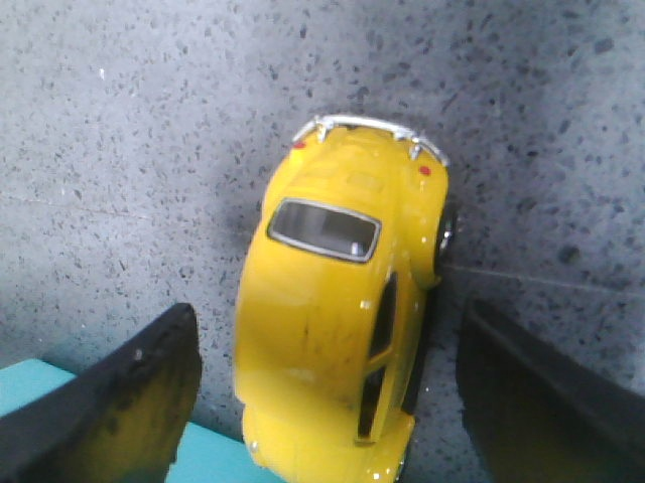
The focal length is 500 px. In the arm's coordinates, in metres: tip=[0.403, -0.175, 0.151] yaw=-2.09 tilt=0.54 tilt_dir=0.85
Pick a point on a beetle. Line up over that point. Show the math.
Beetle: at (323, 303)
Spot straight below the gripper: (321, 362)
Offset right in the image: about 0.003 m
Offset up in the image: about 0.018 m
Image right, in the arm's axes = (cos(yaw), sin(yaw)) = (cos(-2.09), sin(-2.09)) = (-0.496, -0.868)
Image up, in the arm's axes = (-sin(yaw), cos(yaw)) = (0.868, -0.496)
Move = offset right * image right + offset up * image up = 0.003 * (-0.496, -0.868) + 0.018 * (0.868, -0.496) = (0.014, -0.012) m
New position = tip + move = (0.403, -0.175) + (0.014, -0.012) = (0.417, -0.187) m
Distance to move = sqrt(0.014^2 + (-0.012)^2) = 0.018 m
Lined up before moving (within 0.02 m)? 0.018 < 0.02, so yes
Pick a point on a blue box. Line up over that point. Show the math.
Blue box: at (207, 458)
Spot straight below the gripper: (321, 362)
Offset right in the image: about -0.049 m
Offset up in the image: about -0.058 m
Image right, in the arm's axes = (cos(yaw), sin(yaw)) = (cos(-2.09), sin(-2.09)) = (-0.496, -0.868)
Image up, in the arm's axes = (-sin(yaw), cos(yaw)) = (0.868, -0.496)
Move = offset right * image right + offset up * image up = -0.049 * (-0.496, -0.868) + (-0.058) * (0.868, -0.496) = (-0.026, 0.071) m
New position = tip + move = (0.403, -0.175) + (-0.026, 0.071) = (0.377, -0.104) m
Distance to move = sqrt((-0.026)^2 + 0.071^2) = 0.076 m
Lined up before moving (within 0.02 m)? 0.076 >= 0.02, so no
